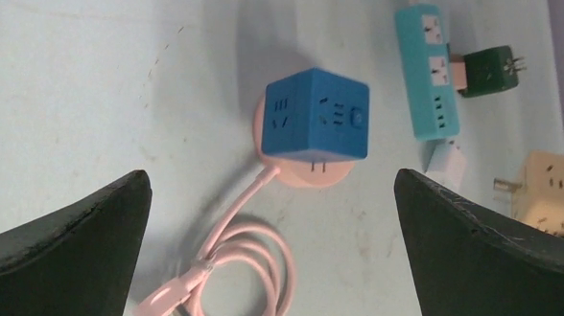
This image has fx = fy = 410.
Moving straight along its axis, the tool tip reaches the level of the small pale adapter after 8 inches.
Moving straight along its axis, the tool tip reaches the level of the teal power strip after 11 inches.
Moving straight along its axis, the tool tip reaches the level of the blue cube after 4 inches.
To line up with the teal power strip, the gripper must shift right.
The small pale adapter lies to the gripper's right.
